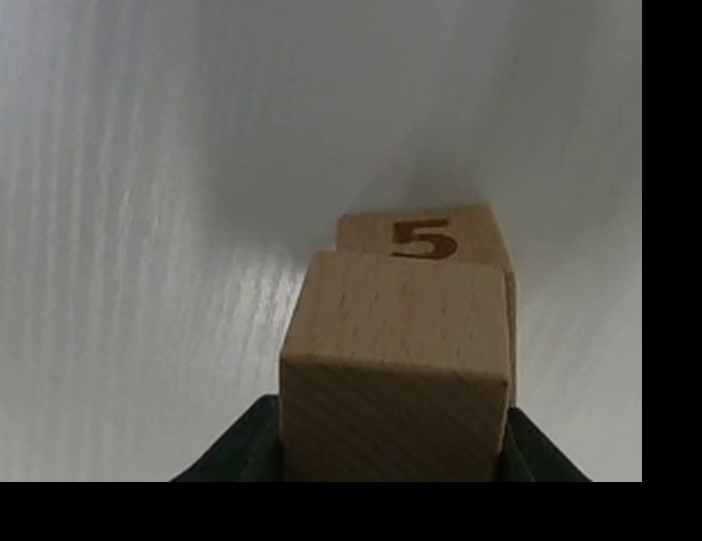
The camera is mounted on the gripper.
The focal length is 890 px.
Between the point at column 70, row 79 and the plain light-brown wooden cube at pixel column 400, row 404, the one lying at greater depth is the point at column 70, row 79.
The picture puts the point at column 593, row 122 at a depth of 15.9 cm.
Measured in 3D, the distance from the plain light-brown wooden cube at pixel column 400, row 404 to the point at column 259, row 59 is 7.0 cm.
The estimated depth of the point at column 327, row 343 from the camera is 11.9 cm.
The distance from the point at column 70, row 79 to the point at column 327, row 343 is 7.4 cm.
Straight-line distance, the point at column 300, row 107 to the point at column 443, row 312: 5.2 cm.
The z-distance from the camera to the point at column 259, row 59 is 15.8 cm.
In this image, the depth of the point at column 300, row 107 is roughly 16.0 cm.
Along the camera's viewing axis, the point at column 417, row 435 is 12.0 cm out.
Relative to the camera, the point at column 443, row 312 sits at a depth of 12.6 cm.
